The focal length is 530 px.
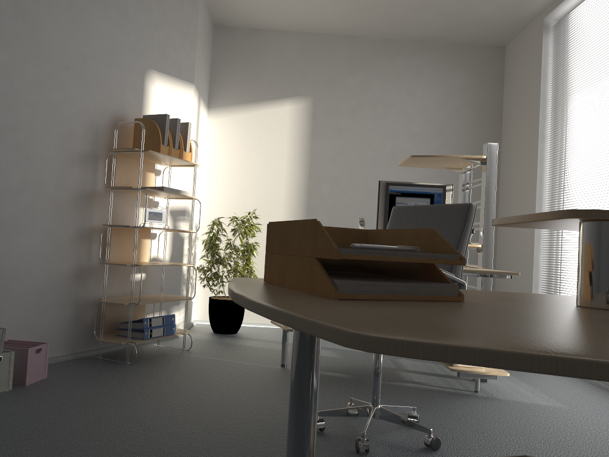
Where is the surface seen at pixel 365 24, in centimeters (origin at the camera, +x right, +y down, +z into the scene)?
(59, -197, 509)

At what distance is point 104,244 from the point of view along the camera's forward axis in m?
3.65

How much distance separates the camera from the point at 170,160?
379 cm

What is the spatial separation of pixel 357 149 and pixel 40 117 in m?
3.03

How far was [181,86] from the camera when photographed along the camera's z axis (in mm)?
4342

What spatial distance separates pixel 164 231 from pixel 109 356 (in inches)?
43.0

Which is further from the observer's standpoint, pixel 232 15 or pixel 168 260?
pixel 232 15

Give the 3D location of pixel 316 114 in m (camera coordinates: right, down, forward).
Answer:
(0.12, -1.15, 5.33)

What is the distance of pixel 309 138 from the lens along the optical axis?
532 cm

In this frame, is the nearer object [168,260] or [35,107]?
[35,107]

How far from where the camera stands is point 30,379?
2.79 metres

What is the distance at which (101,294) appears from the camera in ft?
11.9

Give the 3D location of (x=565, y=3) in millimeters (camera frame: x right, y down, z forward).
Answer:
(2145, -1847, 4328)

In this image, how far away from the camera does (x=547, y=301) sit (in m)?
0.92

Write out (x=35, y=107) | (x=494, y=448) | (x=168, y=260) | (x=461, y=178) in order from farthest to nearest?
(x=168, y=260) > (x=461, y=178) > (x=35, y=107) > (x=494, y=448)

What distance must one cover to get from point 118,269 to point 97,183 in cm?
63

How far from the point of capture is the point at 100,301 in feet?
11.2

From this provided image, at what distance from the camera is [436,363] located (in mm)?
3917

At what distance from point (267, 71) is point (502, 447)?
415 centimetres

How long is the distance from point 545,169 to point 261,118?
270cm

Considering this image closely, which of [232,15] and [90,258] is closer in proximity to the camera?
[90,258]

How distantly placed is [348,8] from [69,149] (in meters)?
2.81

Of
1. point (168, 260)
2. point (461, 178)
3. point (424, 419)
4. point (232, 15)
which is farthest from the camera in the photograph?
point (232, 15)
